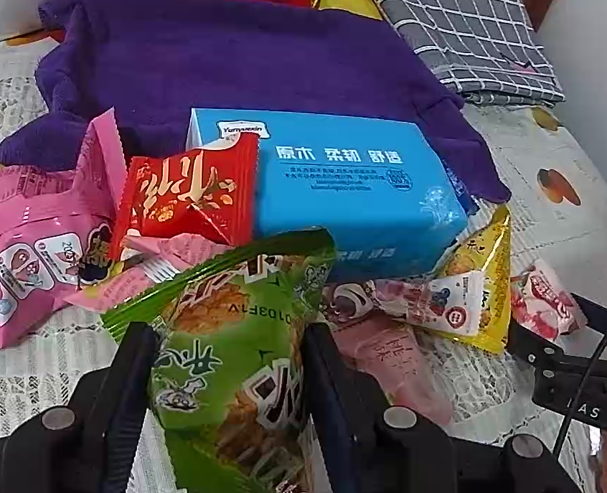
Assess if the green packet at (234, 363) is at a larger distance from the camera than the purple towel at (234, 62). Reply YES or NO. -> NO
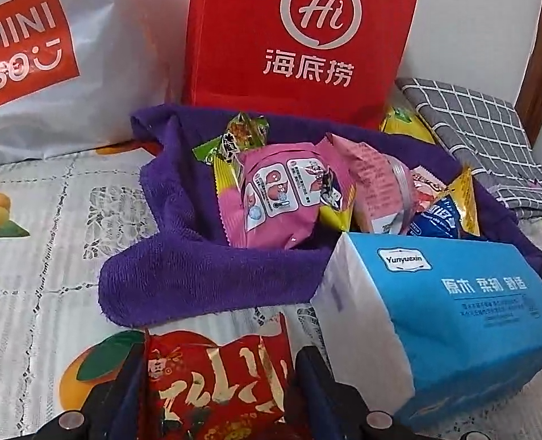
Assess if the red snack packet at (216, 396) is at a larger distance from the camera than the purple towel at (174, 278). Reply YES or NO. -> NO
